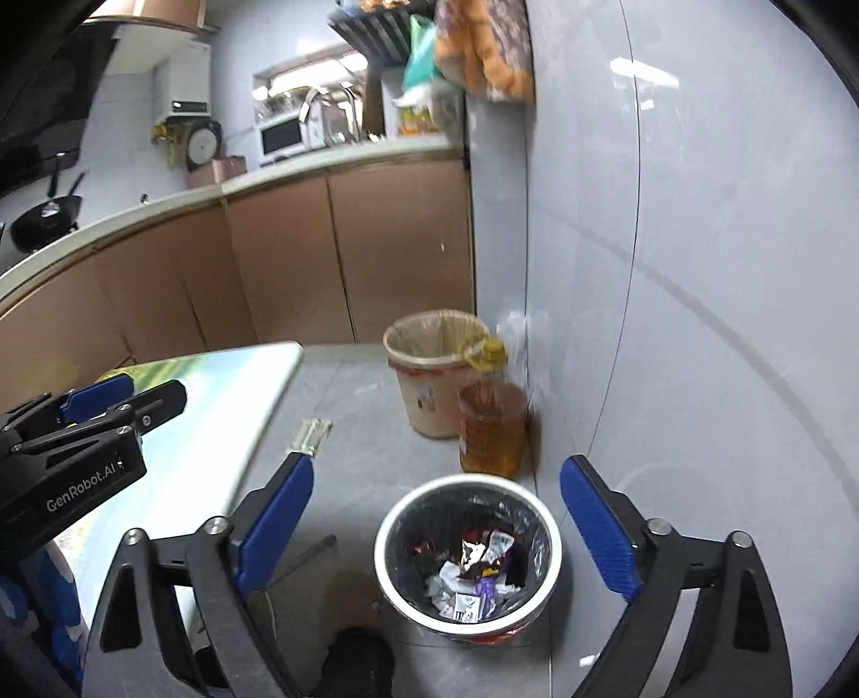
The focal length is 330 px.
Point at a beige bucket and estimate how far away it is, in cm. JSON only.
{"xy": [430, 376], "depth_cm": 77.3}
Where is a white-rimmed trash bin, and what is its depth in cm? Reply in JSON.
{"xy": [392, 516], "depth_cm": 43.6}
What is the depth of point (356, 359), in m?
1.289
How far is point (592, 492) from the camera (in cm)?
8.3
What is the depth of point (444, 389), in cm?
79.5
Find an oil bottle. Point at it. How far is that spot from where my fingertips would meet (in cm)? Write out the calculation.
Where the fingertips would meet: pixel (440, 457), depth: about 12.9 cm
Oil bottle: pixel (492, 430), depth: about 67.9 cm
Ahead = object depth - fingertip depth = 67.9 - 12.9 = 55.0 cm
Right of the fingertips: about 11.3 cm
Down from the fingertips: about 9.7 cm
Straight-line distance = sqrt(ahead^2 + right^2 + down^2) = sqrt(55.0^2 + 11.3^2 + 9.7^2) = 57.0 cm
